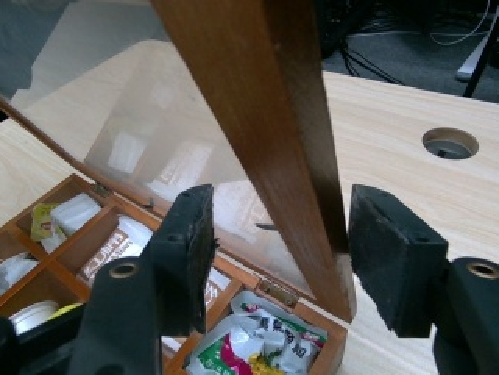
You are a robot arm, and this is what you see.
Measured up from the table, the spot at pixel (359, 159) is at zero centimetres.
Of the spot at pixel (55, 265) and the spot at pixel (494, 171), the spot at pixel (494, 171) is lower.
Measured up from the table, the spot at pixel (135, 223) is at five centimetres.
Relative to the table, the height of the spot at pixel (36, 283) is five centimetres.
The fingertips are fifteen centimetres off the table.
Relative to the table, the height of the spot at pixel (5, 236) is five centimetres.
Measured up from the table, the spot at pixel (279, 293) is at six centimetres.
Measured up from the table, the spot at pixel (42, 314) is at four centimetres.
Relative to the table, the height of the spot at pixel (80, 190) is five centimetres.
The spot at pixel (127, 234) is four centimetres above the table.
